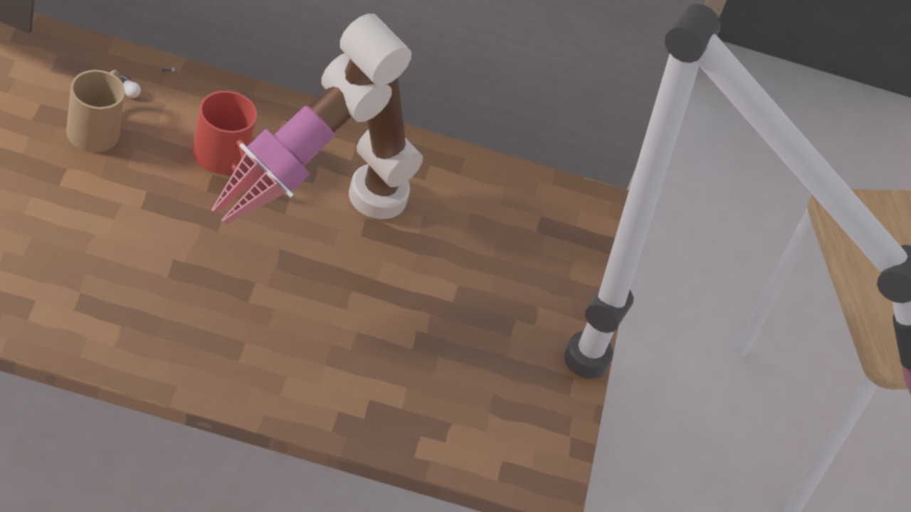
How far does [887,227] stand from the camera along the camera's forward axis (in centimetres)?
373.8

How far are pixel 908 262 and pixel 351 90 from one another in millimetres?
806

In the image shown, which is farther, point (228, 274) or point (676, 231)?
point (676, 231)

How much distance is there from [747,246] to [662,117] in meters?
1.645

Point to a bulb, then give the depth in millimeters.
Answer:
(130, 87), 3205 millimeters

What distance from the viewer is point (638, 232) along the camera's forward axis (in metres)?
2.833

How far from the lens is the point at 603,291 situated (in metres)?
2.939

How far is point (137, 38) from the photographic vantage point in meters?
3.676

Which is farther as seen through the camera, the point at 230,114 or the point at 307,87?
the point at 307,87

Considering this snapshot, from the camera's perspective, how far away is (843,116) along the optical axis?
4598mm

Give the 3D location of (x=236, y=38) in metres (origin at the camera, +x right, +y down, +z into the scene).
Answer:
(-0.385, -0.384, 3.628)

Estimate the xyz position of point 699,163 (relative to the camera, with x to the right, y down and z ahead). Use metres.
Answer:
(0.521, -0.198, 4.406)

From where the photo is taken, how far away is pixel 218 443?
368.6 cm

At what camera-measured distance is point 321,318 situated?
9.918 ft

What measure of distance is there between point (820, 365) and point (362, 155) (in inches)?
53.93

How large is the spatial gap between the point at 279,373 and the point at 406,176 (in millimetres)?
385

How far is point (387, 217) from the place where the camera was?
316.7cm
